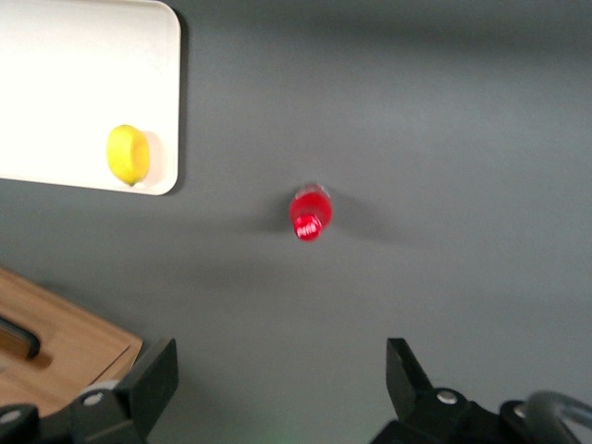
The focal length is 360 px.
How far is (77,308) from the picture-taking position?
23.24 inches

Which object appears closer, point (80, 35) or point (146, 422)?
point (146, 422)

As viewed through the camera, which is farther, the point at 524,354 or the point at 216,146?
the point at 524,354

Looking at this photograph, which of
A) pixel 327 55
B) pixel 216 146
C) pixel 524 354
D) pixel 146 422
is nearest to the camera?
pixel 146 422

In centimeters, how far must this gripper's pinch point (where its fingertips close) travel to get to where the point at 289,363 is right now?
47.9

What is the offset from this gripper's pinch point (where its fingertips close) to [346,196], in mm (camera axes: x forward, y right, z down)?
(372, 78, -91)

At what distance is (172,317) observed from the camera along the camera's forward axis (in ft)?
1.940

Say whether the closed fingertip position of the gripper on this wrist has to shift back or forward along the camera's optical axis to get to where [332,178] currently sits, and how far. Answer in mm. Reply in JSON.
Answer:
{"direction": "forward", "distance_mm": 367}

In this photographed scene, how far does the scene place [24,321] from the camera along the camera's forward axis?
1.707 ft

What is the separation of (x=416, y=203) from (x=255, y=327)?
0.323 meters

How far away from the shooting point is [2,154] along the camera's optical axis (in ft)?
1.784

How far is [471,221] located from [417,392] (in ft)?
1.566

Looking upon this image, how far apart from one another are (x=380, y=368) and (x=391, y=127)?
0.387m

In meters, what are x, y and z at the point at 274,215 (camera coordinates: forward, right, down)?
(0.540, -0.039, -0.010)

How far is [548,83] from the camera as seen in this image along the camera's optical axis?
475 mm

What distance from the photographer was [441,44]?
1.550 ft

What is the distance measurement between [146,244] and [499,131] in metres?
0.550

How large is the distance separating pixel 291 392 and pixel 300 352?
8.0 centimetres

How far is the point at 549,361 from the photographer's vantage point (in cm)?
56.7

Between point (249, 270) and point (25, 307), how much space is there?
348 mm

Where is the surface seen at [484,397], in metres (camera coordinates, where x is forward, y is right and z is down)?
(0.590, 0.307, 0.292)

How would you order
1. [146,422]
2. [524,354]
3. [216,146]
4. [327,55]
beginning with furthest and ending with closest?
1. [524,354]
2. [216,146]
3. [327,55]
4. [146,422]

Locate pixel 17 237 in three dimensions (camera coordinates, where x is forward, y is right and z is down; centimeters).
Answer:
(57.5, -46.2, 2.4)

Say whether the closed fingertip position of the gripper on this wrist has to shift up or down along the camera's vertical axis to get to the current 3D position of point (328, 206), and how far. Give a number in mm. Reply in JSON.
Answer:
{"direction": "up", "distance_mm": 72}

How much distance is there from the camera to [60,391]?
45.4 centimetres

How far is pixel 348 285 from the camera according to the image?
0.559 meters
